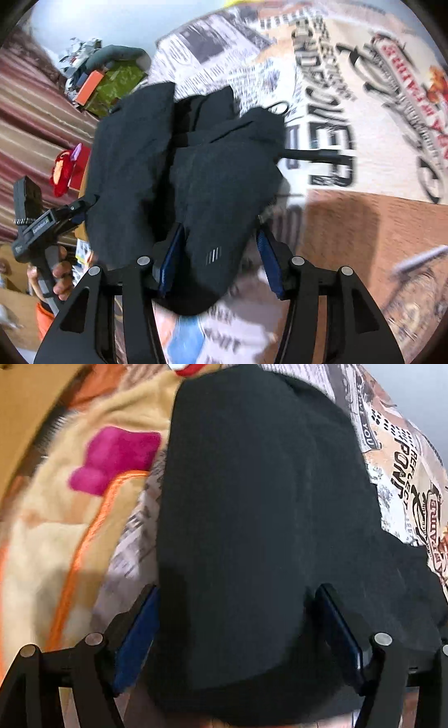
> Compute the norm of the vector from the black garment @ <264, 522> to the beige blanket @ <75, 514>. I need it in millimetres.
About 176 millimeters.
> the depth at point <239, 509>? I need it in millimetres.
About 132 millimeters.
> Based on this photo, what's the distance between point <430, 531> and the newsprint-pattern bedspread @ <399, 452>? I need it in millimetres.
About 218 millimeters.
> Tell me how far it is between point <63, 513> and point <239, 509>. I need it in millimetres.
About 174 millimeters.
> How far from point <150, 488> is point <203, 501>? I need it in millimetres.
About 105 millimeters.
> What distance separates point <187, 405> from point <389, 422>? I need it in millimetres.
About 465 millimeters.
> Am I right that the newsprint-pattern bedspread @ <399, 452> is closer to the camera than the beige blanket @ <75, 514>, or not? (Y/N)
N.
